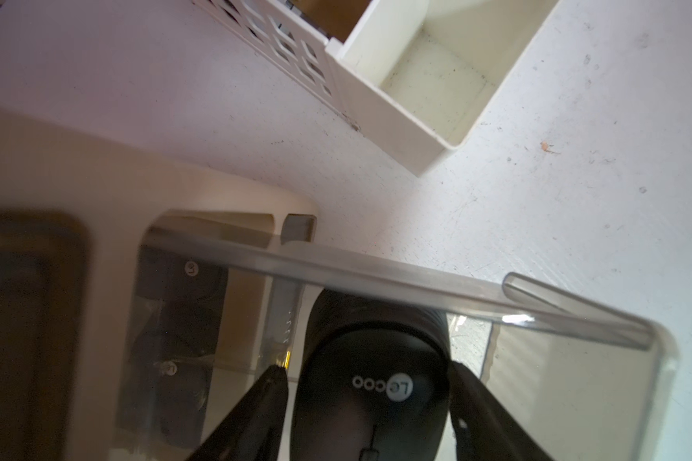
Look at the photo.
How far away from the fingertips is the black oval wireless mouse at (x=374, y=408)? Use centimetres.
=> 1.1 centimetres.
